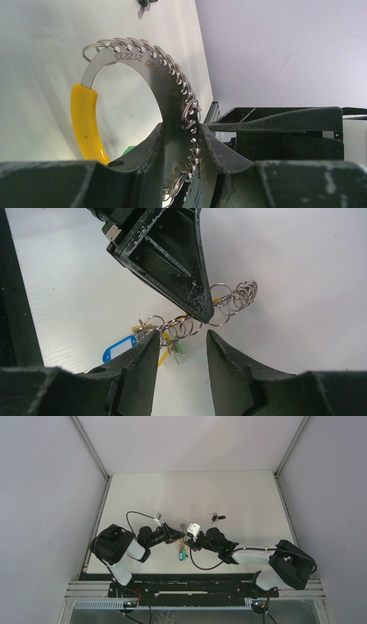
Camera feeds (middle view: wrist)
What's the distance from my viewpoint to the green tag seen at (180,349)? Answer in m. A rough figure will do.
0.24 m
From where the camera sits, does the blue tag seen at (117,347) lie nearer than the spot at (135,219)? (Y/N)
N
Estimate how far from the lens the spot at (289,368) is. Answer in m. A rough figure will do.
0.25 m
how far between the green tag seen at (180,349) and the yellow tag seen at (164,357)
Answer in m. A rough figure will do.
0.02 m
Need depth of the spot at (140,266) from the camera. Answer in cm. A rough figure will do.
14 cm
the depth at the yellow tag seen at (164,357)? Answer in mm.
230 mm
